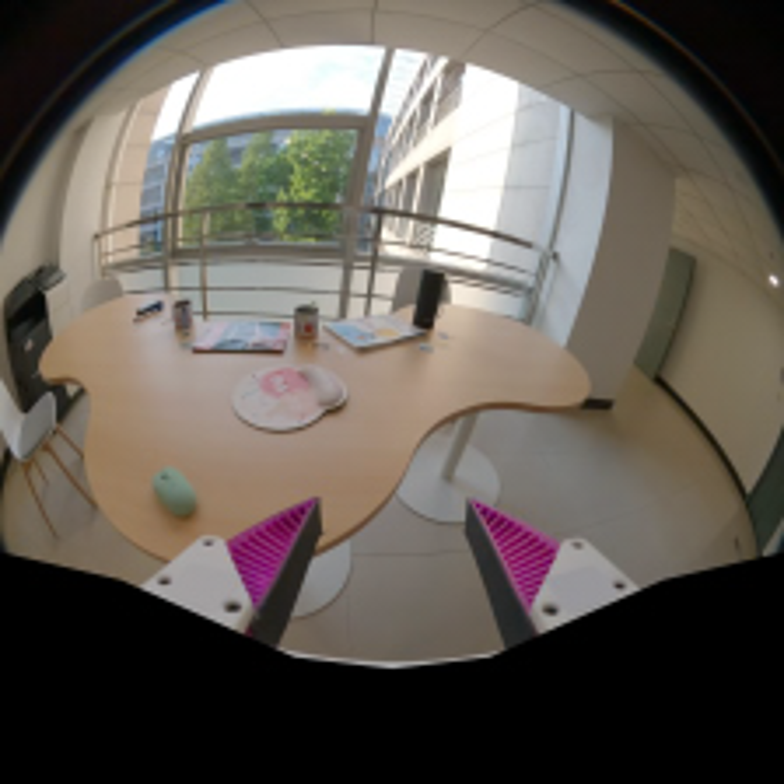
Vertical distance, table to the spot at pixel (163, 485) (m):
0.028
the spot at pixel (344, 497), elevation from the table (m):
0.000
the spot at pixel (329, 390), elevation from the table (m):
0.021
